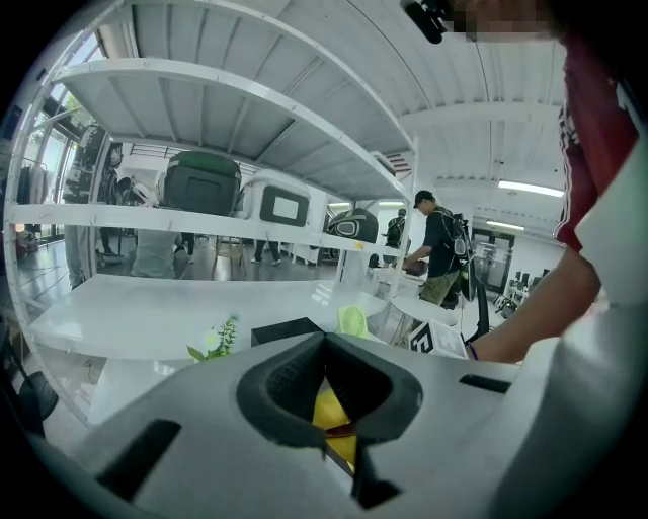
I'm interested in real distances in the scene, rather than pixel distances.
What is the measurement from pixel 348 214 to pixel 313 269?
2.652 metres

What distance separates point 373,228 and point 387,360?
3.806ft

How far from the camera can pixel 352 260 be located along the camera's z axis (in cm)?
156.0

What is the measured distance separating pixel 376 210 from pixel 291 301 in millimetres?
1162

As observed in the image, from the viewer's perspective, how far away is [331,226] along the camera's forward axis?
1.248 meters

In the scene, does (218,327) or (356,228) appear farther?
(356,228)

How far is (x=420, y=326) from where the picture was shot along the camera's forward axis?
0.707ft

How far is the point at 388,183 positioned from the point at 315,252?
2886 mm

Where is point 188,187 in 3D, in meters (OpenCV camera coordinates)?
(-0.468, -0.250, 0.396)

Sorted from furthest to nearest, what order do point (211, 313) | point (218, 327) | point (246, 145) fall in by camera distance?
point (246, 145)
point (211, 313)
point (218, 327)

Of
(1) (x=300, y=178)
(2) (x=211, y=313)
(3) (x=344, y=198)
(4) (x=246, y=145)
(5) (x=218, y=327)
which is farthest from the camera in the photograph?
(3) (x=344, y=198)

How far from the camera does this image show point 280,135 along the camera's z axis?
53.6cm

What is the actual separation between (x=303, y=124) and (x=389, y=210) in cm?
487.8

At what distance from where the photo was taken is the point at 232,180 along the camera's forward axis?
19.52 inches

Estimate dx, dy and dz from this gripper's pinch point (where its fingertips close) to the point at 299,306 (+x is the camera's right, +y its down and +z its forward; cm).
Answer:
(-14.3, 21.4, 71.1)

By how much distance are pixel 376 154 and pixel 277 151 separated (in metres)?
0.643

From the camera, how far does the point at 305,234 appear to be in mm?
513

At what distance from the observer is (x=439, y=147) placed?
1831 mm

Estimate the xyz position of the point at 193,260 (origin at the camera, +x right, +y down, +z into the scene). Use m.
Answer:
(-2.390, 0.023, 2.311)

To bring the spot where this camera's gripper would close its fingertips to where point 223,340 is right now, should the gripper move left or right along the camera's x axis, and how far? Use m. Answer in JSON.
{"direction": "left", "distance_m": 0.245}

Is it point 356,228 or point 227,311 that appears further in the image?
point 356,228

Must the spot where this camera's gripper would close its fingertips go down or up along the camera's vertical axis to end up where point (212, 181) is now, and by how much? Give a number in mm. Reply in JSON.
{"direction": "up", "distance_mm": 334}

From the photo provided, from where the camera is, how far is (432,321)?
0.197m

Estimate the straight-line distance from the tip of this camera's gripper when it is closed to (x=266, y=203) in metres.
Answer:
0.583

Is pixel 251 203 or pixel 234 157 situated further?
pixel 234 157

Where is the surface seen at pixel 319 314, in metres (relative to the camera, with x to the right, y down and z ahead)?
(-0.021, 0.298, 0.777)

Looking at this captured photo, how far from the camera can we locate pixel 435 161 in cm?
225.2
